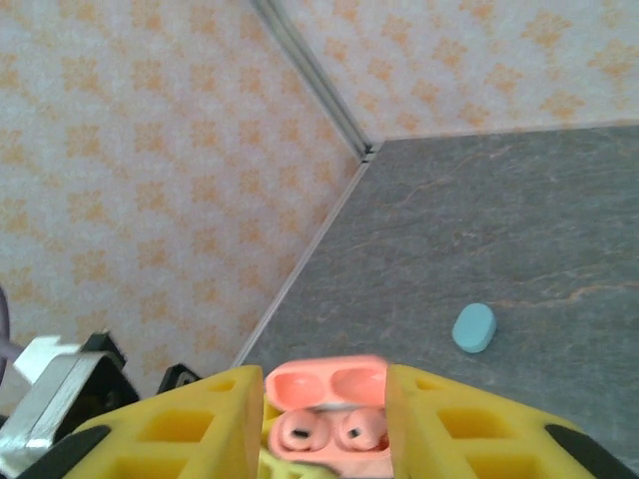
Report fingertip-to-light blue pebble-shaped case at (474, 327) range.
[A] 16.5 inches [B] 10.8 inches
=> A
If I want the fingers aimed exactly at the open case at (323, 414), how do I shift them without going forward?
[A] left: 0.0 inches, up: 2.8 inches [B] left: 0.0 inches, down: 2.8 inches
=> B
how far forward must the claw go to be level with the open case at (323, 414)
[A] 1.9 inches [B] 5.0 inches [C] 3.1 inches [D] 8.1 inches
=> A
